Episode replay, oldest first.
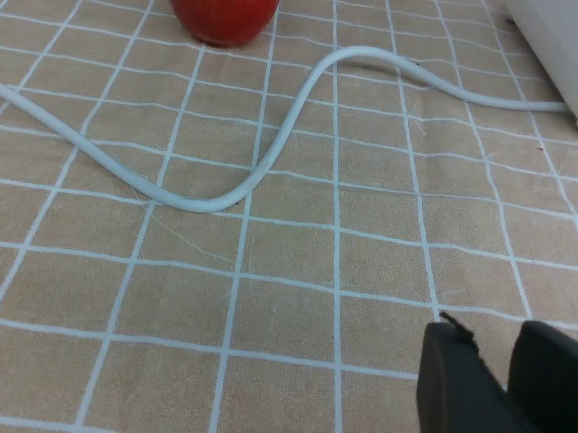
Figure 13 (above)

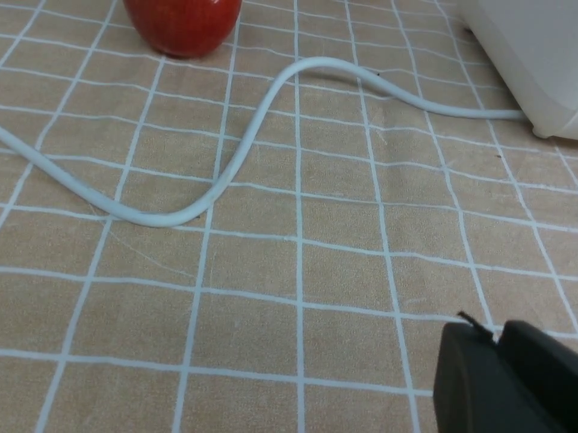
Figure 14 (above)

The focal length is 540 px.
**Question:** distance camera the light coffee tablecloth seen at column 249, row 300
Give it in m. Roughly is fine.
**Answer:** 0.23 m or so.

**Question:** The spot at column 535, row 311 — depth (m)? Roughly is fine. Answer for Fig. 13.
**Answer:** About 0.26 m.

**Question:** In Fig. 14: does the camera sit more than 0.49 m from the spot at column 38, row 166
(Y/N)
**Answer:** N

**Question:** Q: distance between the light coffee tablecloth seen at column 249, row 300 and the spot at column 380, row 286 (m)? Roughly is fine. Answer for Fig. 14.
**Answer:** 0.07 m or so.

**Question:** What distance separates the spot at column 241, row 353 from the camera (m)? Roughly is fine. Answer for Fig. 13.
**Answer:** About 0.21 m.

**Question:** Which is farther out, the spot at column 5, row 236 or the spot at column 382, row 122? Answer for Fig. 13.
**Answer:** The spot at column 382, row 122 is deeper.

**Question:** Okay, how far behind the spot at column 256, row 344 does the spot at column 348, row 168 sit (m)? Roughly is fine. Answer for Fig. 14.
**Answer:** Roughly 0.10 m farther from the camera.

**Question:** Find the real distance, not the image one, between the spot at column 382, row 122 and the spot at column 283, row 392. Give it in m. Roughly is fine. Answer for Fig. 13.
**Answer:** My estimate is 0.20 m.

